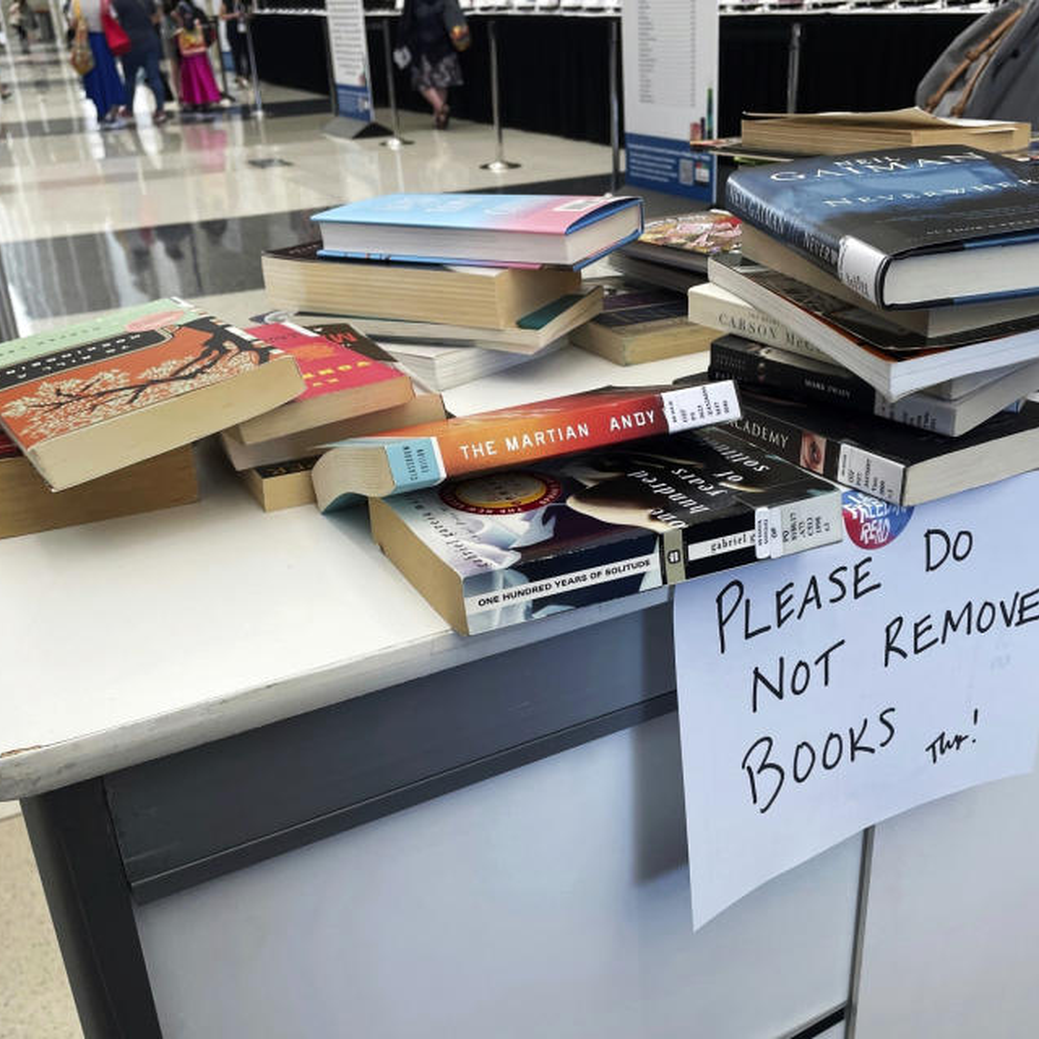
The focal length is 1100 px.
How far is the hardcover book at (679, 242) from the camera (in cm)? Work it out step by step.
Edge pixels: (618, 254), (739, 235)
Real size ≈ 12.3 cm
Size in pixels = sqrt((739 - 618)^2 + (254 - 235)^2) = 122 px
Depth = focal length * real size / size in pixels = 1100 * 12.3 / 122 = 110.9 cm
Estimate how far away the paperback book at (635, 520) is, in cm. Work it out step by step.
Edge pixels: (404, 579), (825, 479)
Real size ≈ 23.3 cm
Size in pixels = sqrt((825 - 404)^2 + (579 - 479)^2) = 433 px
Depth = focal length * real size / size in pixels = 1100 * 23.3 / 433 = 59.2 cm
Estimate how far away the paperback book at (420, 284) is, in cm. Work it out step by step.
Edge pixels: (260, 264), (570, 294)
Real size ≈ 26.6 cm
Size in pixels = sqrt((570 - 260)^2 + (294 - 264)^2) = 311 px
Depth = focal length * real size / size in pixels = 1100 * 26.6 / 311 = 94.1 cm
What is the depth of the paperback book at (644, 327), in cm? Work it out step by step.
Edge pixels: (570, 340), (718, 334)
Real size ≈ 13.4 cm
Size in pixels = sqrt((718 - 570)^2 + (340 - 334)^2) = 148 px
Depth = focal length * real size / size in pixels = 1100 * 13.4 / 148 = 99.6 cm
